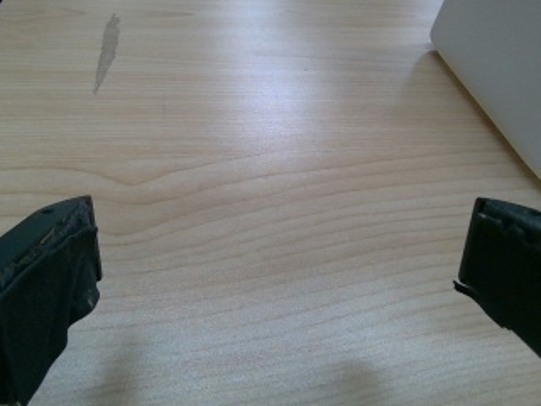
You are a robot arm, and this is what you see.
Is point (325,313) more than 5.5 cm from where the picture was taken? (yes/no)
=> Yes
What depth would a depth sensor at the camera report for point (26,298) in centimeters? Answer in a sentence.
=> It's 5.8 cm away.
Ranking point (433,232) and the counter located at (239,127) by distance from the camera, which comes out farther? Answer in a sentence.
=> The counter located at (239,127) is further.
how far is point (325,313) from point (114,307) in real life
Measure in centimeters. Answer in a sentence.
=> It's about 6.9 cm.
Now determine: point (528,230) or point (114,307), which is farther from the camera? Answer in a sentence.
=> That would be point (114,307).
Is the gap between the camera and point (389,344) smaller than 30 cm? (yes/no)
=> Yes
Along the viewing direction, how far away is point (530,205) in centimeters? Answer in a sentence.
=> Point (530,205) sits about 17.7 cm away.
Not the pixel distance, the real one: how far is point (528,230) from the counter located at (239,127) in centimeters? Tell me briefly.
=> Just about 13.2 cm.
